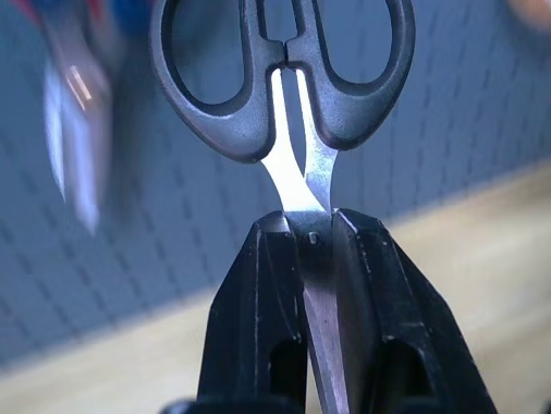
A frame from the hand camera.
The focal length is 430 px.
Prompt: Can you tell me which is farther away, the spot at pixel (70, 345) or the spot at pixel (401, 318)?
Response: spot at pixel (70, 345)

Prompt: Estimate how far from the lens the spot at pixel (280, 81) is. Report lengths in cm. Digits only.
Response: 10.4

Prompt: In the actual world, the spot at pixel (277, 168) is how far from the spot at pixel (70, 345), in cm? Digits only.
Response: 27.2

